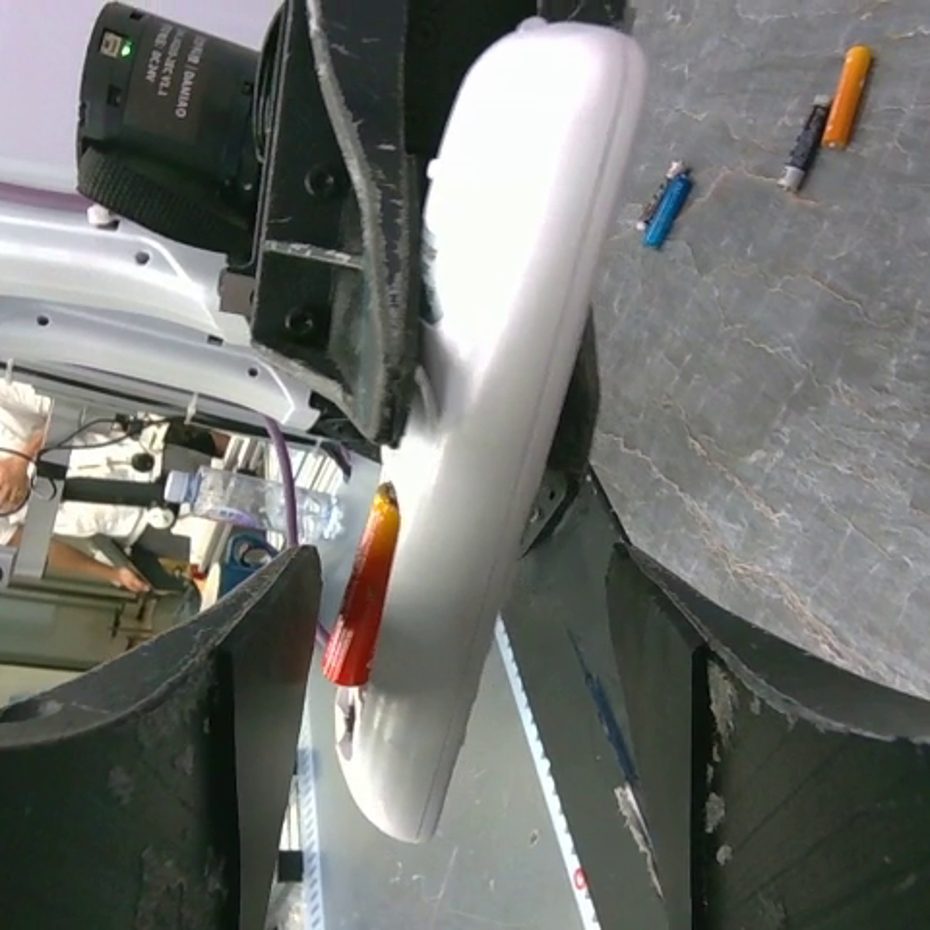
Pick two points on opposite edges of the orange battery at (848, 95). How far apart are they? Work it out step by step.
Real size ≈ 4.5 cm
Endpoints: (834, 146), (862, 47)
Size in the image = √((862 − 834)² + (146 − 47)²) = 103 px
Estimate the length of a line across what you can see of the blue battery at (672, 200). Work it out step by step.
Real size ≈ 4.7 cm
Endpoints: (649, 247), (688, 169)
Size in the image = √((688 − 649)² + (247 − 169)²) = 87 px
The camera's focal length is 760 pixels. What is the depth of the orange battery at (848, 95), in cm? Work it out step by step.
Depth = focal length × real size ÷ size in the image = 760 × 4.5 ÷ 103 = 33.2 cm
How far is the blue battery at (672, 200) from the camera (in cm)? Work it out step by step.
Depth = focal length × real size ÷ size in the image = 760 × 4.7 ÷ 87 = 41.1 cm
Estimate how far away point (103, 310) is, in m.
0.398
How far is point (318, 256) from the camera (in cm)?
16.2
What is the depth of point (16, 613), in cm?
519.1
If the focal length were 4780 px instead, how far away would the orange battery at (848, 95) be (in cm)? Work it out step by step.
Depth = focal length × real size ÷ size in the image = 4780 × 4.5 ÷ 103 = 208.8 cm
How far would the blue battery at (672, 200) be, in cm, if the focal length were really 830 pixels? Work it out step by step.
Depth = focal length × real size ÷ size in the image = 830 × 4.7 ÷ 87 = 44.8 cm
